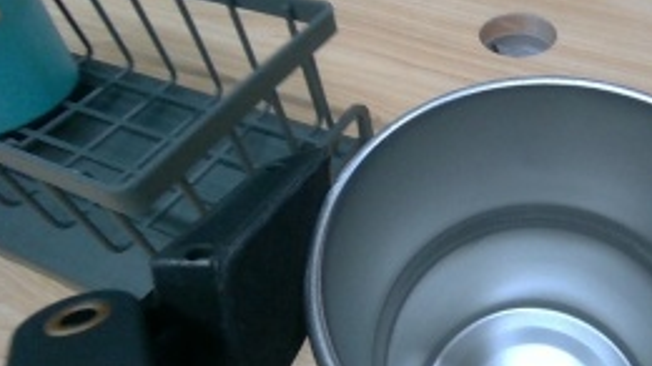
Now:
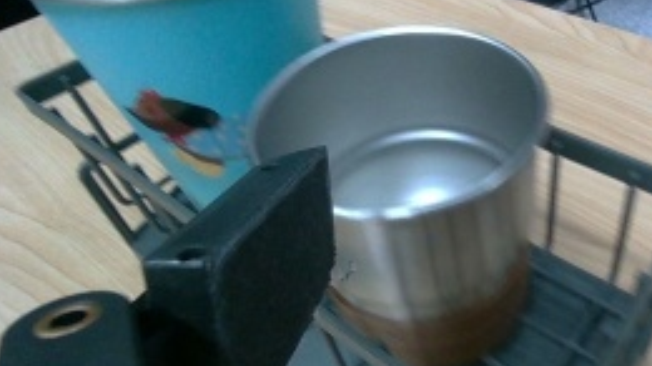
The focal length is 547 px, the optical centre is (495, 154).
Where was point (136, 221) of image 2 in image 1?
out of view
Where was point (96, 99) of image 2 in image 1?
out of view
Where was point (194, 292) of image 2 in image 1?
on the gripper
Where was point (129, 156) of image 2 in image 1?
out of view
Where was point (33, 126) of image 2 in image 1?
out of view
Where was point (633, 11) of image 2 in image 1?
out of view
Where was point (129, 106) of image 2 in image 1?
out of view
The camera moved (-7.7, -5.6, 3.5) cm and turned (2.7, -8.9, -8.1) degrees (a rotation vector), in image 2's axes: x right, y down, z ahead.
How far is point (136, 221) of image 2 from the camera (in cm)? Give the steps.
Same point in image 1: out of view, so can't triangulate
Depth ~ 28.7 cm
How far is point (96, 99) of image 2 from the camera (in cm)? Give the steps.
Same point in image 1: out of view, so can't triangulate
Depth ~ 36.8 cm
